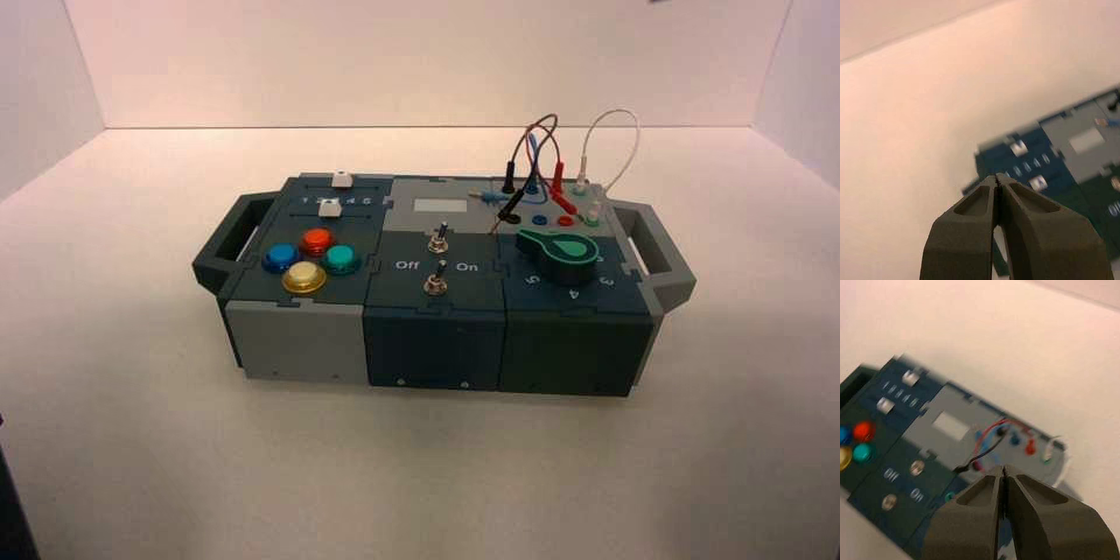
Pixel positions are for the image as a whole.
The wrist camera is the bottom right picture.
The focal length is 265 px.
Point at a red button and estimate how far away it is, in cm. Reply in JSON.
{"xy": [864, 430], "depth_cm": 36.3}
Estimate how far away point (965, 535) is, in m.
0.07
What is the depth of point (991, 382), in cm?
49.9
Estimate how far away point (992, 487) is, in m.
0.10
